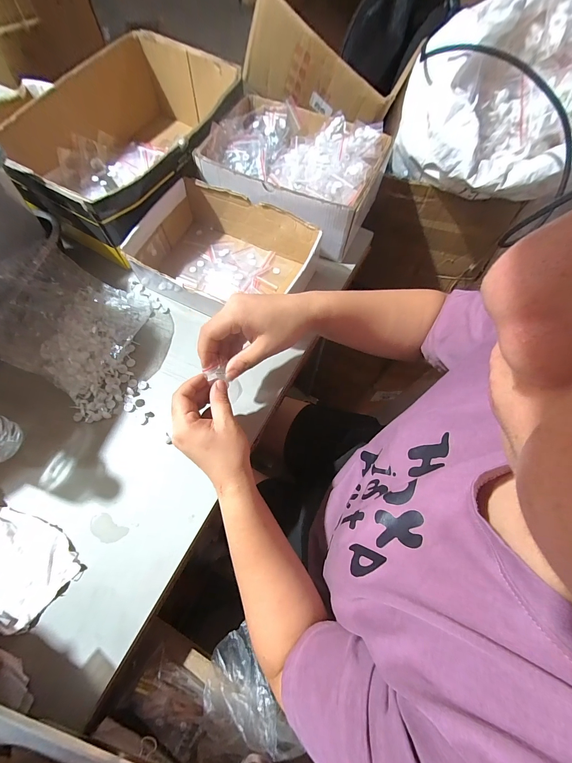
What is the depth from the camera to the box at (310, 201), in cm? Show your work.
Edges: (213, 127), (363, 222)
True span across the line of sight ≈ 27.9 cm
Span in the image = √((363 − 213)² + (222 − 127)²) = 178 px
Focal length ≈ 290 px
Distance = focal length × true span ÷ span in the image = 290 × 27.9 ÷ 178 = 45.5 cm
